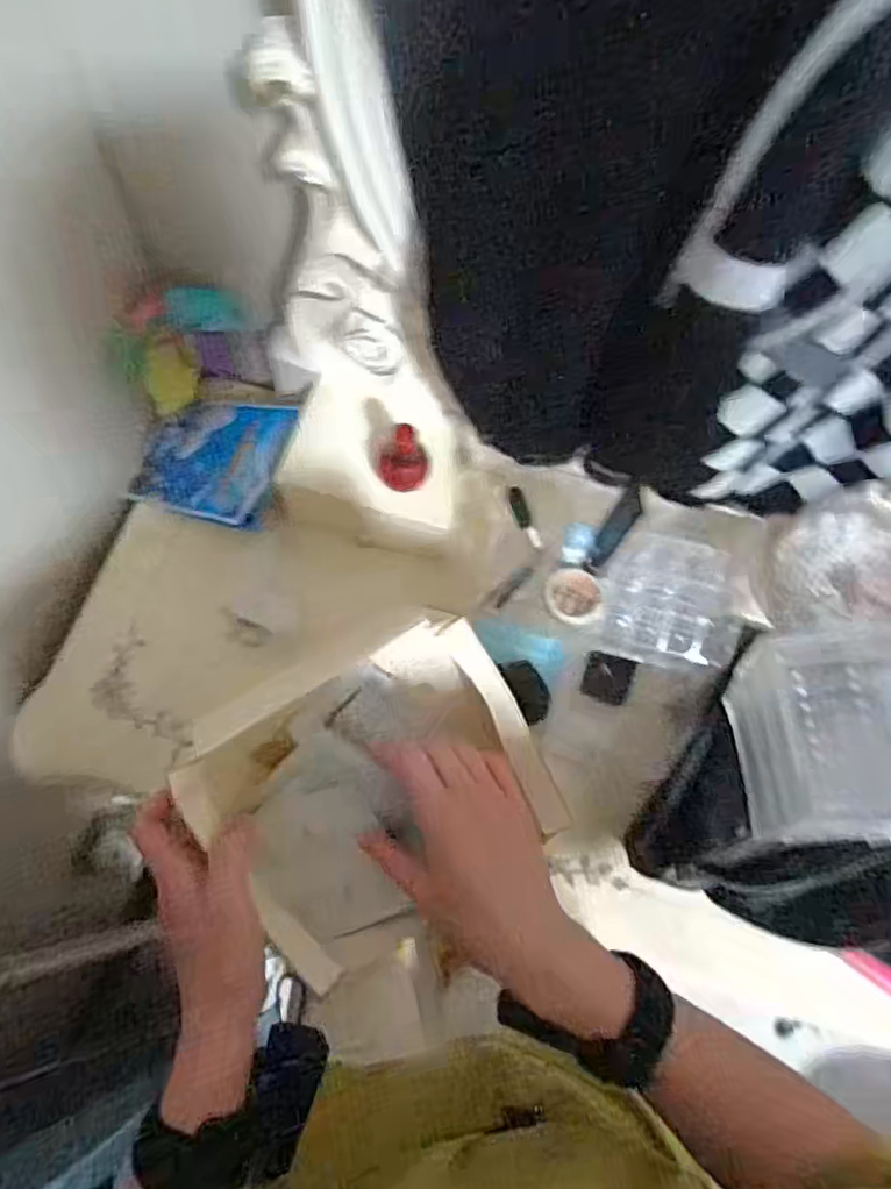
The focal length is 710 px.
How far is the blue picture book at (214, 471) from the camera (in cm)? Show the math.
Edge pixels: (237, 400), (199, 519)
Physical span ~ 13.2 cm
Span in the image = sqrt((237 - 199)**2 + (519 - 400)**2) = 125 px
Distance from the camera = focal length * physical span / span in the image = 710 * 13.2 / 125 = 75.0 cm
